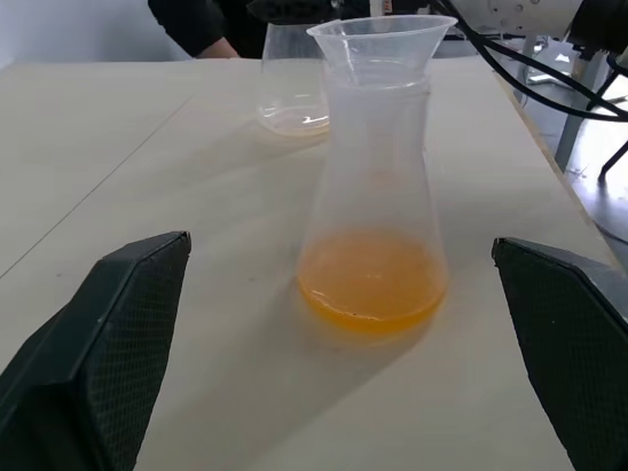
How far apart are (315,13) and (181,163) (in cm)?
19.0

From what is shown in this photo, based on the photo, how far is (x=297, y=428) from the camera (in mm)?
201

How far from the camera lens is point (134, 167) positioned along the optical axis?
0.426m

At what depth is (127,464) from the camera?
7.0cm

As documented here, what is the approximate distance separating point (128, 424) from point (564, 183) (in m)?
0.392

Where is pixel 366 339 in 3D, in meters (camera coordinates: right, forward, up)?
(0.027, 0.237, -0.054)

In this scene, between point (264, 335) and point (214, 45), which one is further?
point (214, 45)

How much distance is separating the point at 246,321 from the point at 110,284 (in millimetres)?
185

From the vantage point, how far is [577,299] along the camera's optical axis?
0.236 ft

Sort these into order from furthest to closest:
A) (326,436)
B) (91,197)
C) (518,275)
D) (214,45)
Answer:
(214,45) → (91,197) → (326,436) → (518,275)

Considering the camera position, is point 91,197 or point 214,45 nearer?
point 91,197

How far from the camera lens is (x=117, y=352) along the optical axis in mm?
65

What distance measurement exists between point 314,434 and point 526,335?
0.136 metres

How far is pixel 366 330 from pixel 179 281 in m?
0.160

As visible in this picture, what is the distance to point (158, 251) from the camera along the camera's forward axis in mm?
83

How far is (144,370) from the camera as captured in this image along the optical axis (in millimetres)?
75

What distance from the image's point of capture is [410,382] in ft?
0.713

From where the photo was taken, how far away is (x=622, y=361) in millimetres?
63

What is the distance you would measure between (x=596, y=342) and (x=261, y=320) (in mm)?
198

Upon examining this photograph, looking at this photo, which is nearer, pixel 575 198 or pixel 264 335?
pixel 264 335

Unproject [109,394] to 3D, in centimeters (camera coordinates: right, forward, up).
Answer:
(-2.9, 6.3, -2.2)

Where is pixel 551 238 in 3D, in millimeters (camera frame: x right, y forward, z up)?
(164, 312, -2)

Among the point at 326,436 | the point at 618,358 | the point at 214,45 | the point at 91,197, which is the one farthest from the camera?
the point at 214,45
